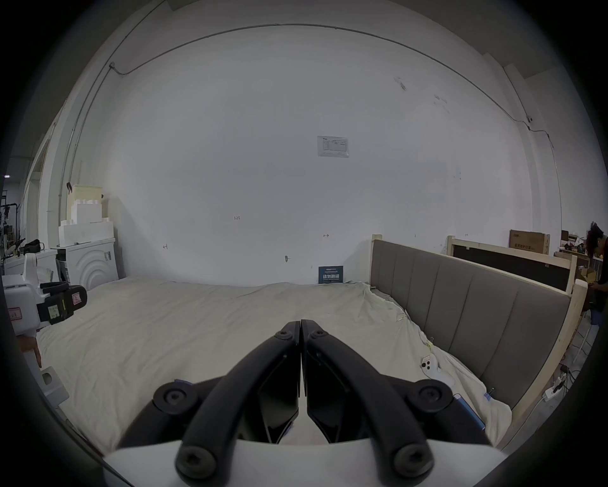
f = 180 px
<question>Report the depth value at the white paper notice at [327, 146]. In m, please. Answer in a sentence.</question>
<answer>It's about 1.144 m away.</answer>
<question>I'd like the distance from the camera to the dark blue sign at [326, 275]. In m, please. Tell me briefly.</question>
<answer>Somewhere near 1.252 m.</answer>
